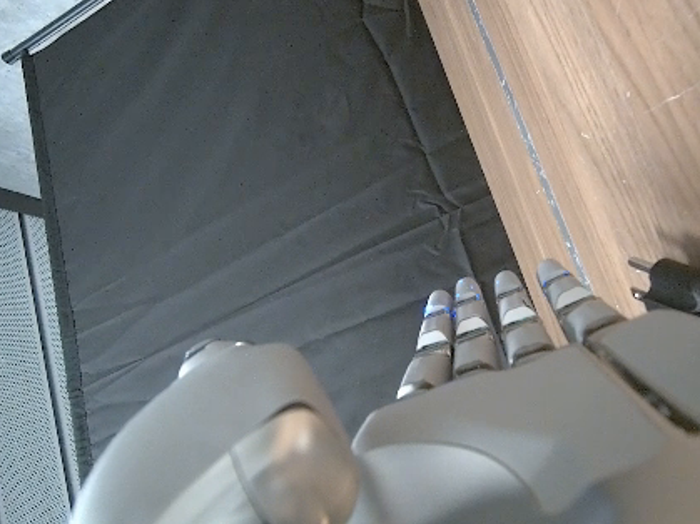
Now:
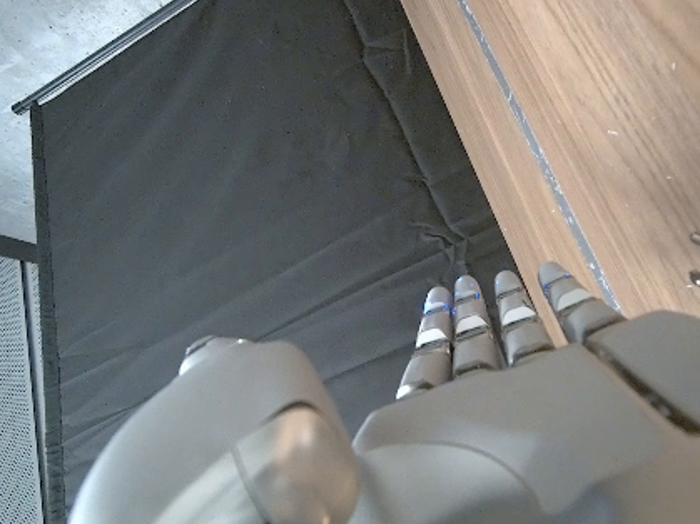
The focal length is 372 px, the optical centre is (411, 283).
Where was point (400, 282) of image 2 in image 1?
[397, 247]
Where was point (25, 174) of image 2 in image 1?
[18, 124]
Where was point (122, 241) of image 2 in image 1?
[127, 199]
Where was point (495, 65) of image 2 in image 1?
[491, 49]
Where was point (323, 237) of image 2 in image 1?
[323, 202]
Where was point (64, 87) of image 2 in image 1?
[56, 35]
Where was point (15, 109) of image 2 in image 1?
[6, 57]
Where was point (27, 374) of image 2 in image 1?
[35, 324]
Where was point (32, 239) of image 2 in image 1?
[30, 192]
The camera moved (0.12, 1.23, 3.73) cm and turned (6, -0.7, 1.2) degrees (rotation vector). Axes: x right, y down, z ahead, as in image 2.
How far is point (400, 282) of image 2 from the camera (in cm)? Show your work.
Match in image 1: (397, 247)
Lens distortion: small
Corrected for the turn = (397, 247) rotated by (-6, 0.7, -1.2) degrees = (401, 286)
Disparity in y = 286 - 282 = 4 px, too small to triangulate
Depth by eye ≈ 57.9 cm
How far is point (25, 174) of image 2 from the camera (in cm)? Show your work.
Match in image 1: (18, 124)
Lens distortion: small, but non-square pixels can throw off triangulation
Depth by eye ≈ 114.2 cm
